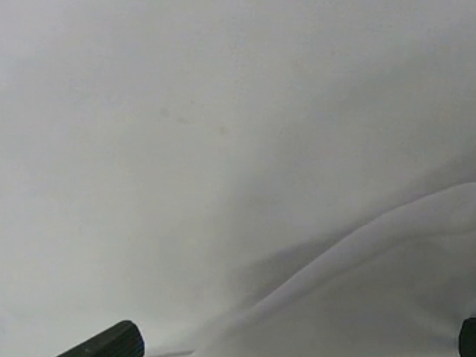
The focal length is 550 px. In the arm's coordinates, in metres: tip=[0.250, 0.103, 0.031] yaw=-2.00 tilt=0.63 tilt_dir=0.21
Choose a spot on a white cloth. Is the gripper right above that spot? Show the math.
White cloth: at (289, 145)
Going straight down, the gripper lands at: (325, 304)
Error right in the image ≈ -0.010 m
Error up in the image ≈ 0.047 m
Image right, in the arm's axes = (cos(yaw), sin(yaw)) = (cos(-2.00), sin(-2.00)) = (-0.416, -0.909)
Image up, in the arm's axes = (-sin(yaw), cos(yaw)) = (0.909, -0.416)
Move = error right × image right + error up × image up = -0.010 × (-0.416, -0.909) + 0.047 × (0.909, -0.416) = (0.047, -0.010) m
Goal = tip + move = (0.250, 0.103) + (0.047, -0.010) = (0.297, 0.093) m
Distance to move = √(0.047² + (-0.010)²) = 0.048 m
Lined up (within 0.02 m)? 0.048 ≥ 0.02, so no
